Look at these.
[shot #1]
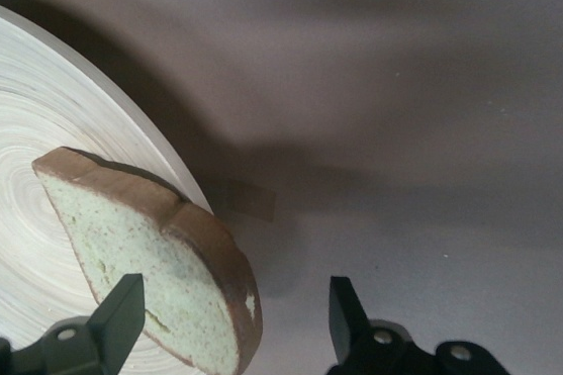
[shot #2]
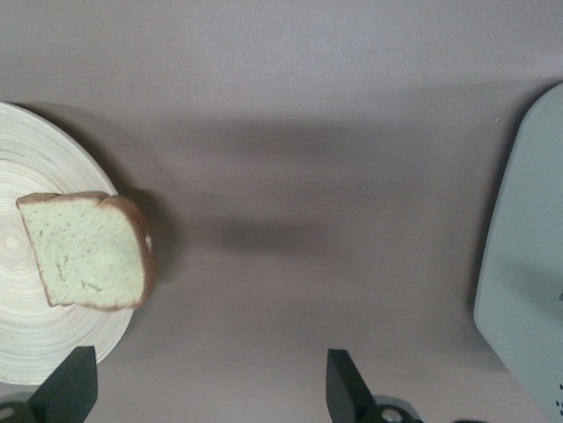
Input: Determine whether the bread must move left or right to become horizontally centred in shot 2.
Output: right
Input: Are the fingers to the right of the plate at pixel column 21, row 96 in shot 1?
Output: yes
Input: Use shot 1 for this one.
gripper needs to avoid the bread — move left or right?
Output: right
